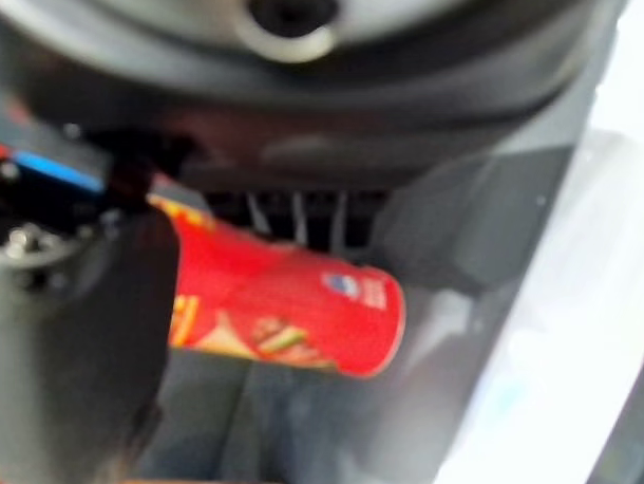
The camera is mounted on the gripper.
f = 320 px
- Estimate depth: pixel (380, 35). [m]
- About 0.042 m.
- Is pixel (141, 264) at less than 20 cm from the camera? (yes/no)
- Yes.
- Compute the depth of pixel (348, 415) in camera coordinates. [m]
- About 0.195 m.
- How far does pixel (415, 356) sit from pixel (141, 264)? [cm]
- About 12.9 cm.
